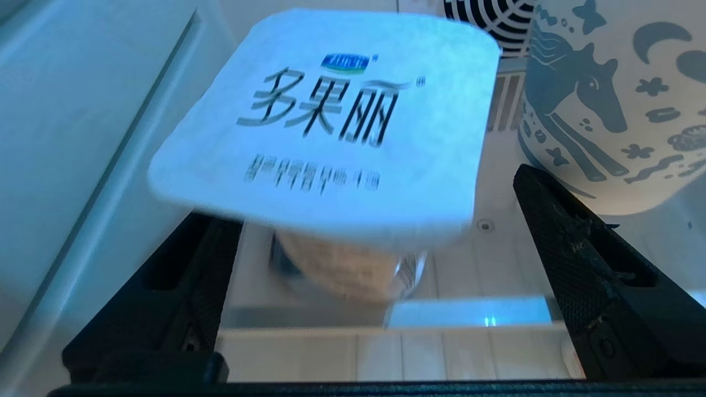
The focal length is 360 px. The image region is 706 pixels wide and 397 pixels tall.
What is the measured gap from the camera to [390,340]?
247mm

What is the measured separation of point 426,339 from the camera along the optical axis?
0.788 ft

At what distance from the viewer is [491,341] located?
23.1cm

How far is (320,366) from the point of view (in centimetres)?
24.7

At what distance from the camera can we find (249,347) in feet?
0.875

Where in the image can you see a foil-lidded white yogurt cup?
(336, 132)

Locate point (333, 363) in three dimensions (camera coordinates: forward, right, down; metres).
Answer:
(0.247, -0.014, 0.113)

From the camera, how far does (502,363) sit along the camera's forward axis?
22.4cm

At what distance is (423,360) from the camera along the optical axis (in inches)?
9.21

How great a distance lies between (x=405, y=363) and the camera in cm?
23.6

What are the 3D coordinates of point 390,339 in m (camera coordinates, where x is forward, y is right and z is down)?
(0.247, 0.025, 0.097)
